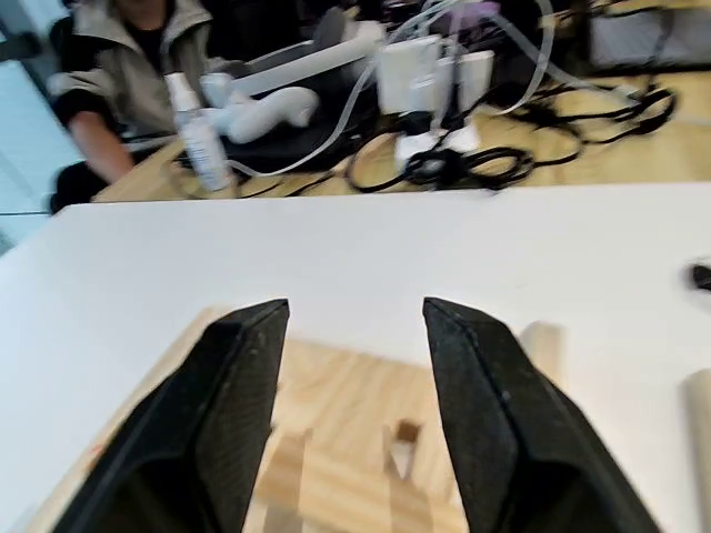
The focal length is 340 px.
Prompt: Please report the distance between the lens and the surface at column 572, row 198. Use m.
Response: 0.317 m.

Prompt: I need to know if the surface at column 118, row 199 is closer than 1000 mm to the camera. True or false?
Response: True.

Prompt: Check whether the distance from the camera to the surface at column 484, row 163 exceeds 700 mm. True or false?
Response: False.

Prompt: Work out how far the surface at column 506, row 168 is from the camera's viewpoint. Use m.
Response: 0.370 m.

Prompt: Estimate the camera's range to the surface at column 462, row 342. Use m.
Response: 0.071 m.

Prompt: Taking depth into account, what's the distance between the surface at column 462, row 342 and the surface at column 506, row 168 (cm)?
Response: 36.0 cm.

